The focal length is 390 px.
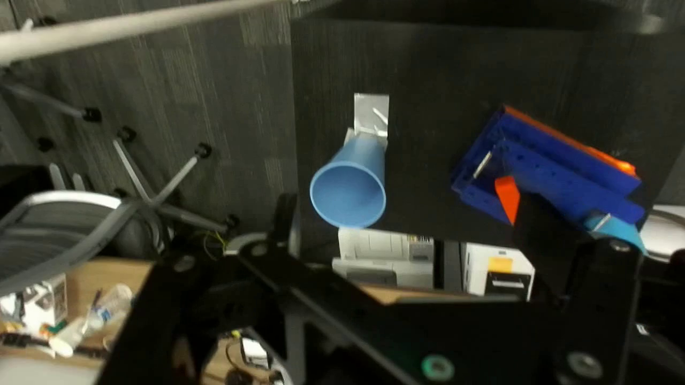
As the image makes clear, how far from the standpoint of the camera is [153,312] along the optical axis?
0.09 m

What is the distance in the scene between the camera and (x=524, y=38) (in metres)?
0.49

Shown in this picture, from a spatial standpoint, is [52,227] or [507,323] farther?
[52,227]

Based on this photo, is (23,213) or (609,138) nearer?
(609,138)

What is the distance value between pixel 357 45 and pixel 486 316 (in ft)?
1.69

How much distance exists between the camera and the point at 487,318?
0.294 ft

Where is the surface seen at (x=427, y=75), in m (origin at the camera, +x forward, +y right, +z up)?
(0.544, 0.115, 0.164)

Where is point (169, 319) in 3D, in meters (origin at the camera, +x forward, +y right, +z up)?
(0.084, -0.037, -0.027)

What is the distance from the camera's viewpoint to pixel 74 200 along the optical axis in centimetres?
154.2

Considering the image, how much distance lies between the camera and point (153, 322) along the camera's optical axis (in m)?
0.08

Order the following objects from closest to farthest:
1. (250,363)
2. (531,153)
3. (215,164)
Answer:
(531,153) → (250,363) → (215,164)

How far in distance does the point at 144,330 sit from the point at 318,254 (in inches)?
72.63

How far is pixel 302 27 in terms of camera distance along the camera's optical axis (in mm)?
555

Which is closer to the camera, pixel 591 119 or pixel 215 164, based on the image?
pixel 591 119

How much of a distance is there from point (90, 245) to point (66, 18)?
3.380 ft

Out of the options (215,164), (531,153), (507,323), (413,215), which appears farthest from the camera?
(215,164)

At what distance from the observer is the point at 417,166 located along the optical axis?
601mm

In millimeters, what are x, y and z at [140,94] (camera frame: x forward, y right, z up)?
(1779, -922, 448)

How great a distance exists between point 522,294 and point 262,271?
4.614 feet

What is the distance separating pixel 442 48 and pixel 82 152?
2113mm

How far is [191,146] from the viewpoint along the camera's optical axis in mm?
1832

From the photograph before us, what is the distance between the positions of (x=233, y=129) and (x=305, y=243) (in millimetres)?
631

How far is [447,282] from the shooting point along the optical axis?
4.651 feet
